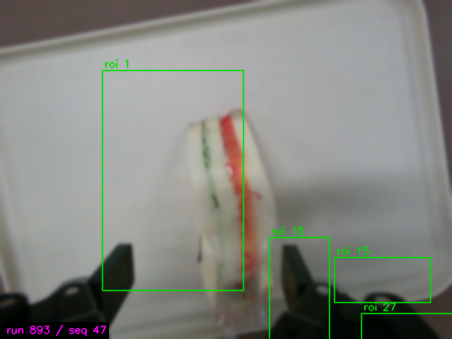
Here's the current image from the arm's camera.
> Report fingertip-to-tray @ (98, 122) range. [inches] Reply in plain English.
approx 6.2 inches
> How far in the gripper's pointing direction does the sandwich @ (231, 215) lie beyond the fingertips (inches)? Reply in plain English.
Approx. 1.2 inches.
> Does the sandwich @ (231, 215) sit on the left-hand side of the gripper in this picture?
no
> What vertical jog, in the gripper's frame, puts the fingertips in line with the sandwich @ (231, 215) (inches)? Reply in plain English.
Go 0.4 inches up.
